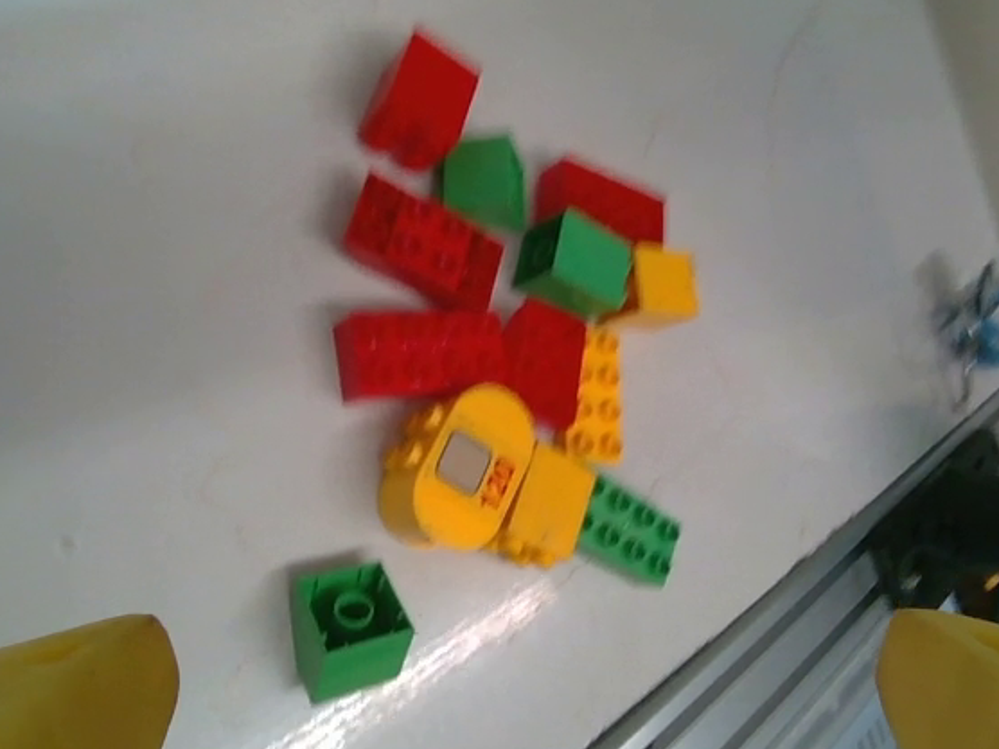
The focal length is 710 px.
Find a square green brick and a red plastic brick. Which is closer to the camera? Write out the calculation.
Square green brick: at (354, 631), depth ~ 23.1 cm
Red plastic brick: at (417, 110), depth ~ 26.9 cm
Compare the depths: 23.1 < 26.9
Answer: square green brick
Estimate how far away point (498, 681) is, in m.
0.284
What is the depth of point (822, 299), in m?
0.456
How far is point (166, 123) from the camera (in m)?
0.246
